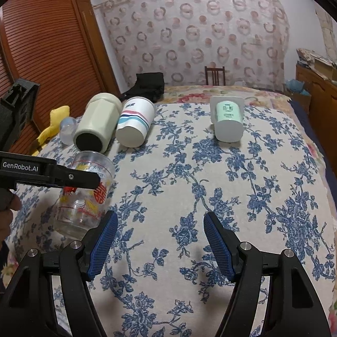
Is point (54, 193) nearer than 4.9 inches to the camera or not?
no
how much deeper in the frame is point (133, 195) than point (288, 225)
2.9 inches
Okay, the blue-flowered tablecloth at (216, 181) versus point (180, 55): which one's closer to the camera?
the blue-flowered tablecloth at (216, 181)
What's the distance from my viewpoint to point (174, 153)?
9.8 inches
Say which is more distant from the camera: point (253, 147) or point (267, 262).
point (253, 147)
